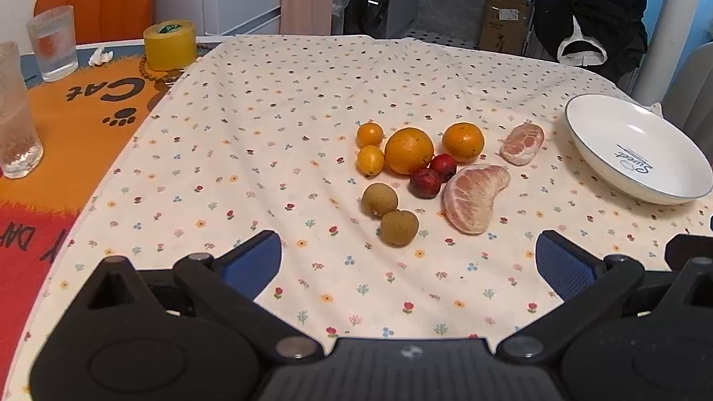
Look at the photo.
The width of the fruit is 4 centimetres.
The fruit seen at column 414, row 169 lies at a distance from the table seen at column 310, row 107 of about 15 centimetres.
Of the table and the fruit, the shallower in depth is the fruit.
